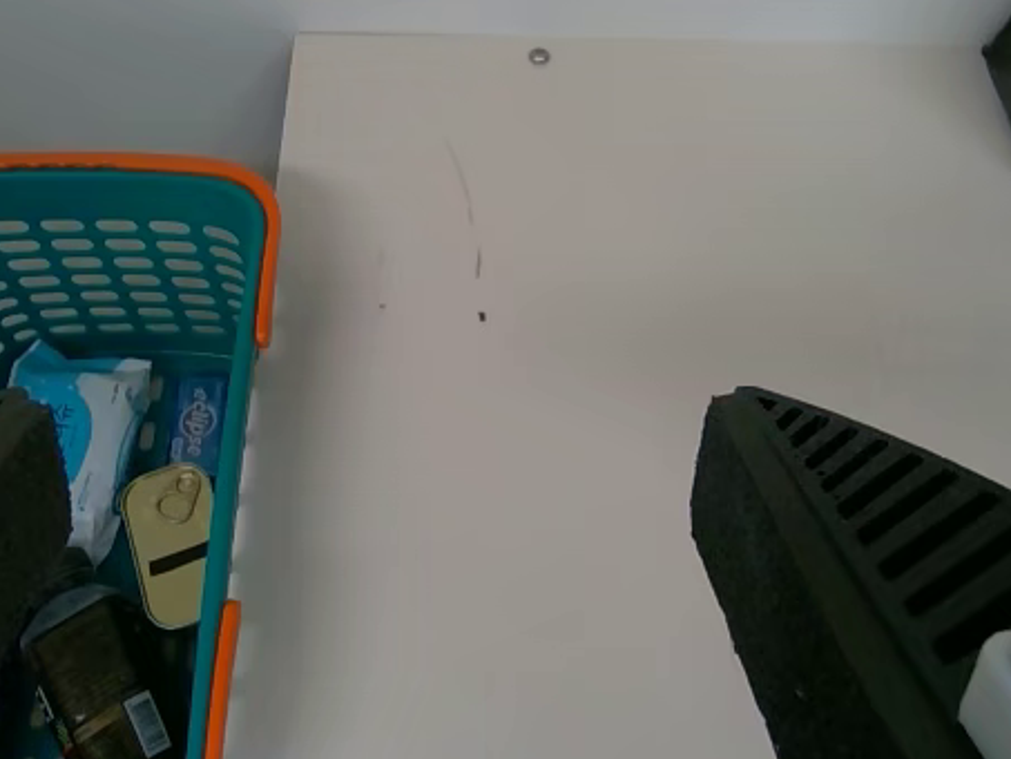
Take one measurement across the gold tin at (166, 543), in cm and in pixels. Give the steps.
Physical span ≈ 9.9 cm
Edges: (166, 467), (166, 628)
Span in pixels = 628 - 467 = 161 px
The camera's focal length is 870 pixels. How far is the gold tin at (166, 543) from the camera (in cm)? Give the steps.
Distance = focal length × physical span / span in pixels = 870 × 9.9 / 161 = 53.5 cm
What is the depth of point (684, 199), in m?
0.543
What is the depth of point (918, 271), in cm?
52.0
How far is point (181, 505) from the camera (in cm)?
54.4
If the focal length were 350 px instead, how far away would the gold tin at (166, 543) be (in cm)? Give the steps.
Distance = focal length × physical span / span in pixels = 350 × 9.9 / 161 = 21.5 cm
